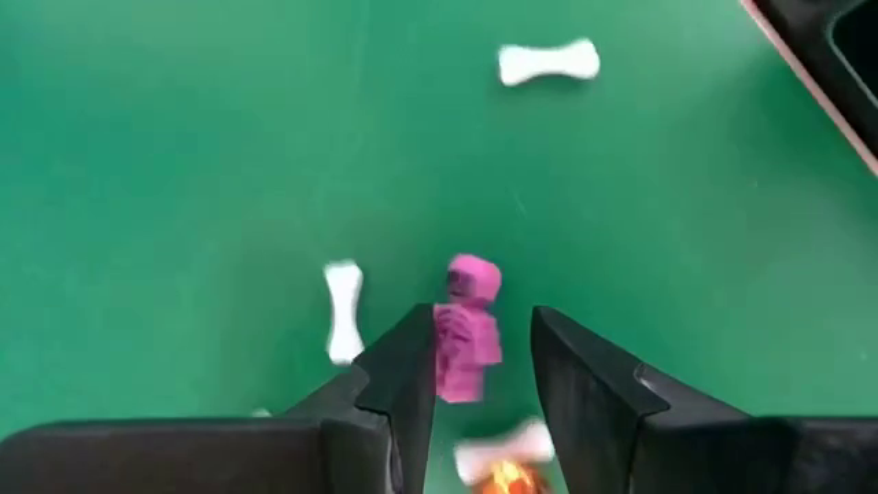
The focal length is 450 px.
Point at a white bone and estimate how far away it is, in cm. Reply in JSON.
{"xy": [571, 61], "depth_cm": 11.8}
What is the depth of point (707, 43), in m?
0.117
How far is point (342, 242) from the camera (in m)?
0.117
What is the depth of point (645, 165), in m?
0.117
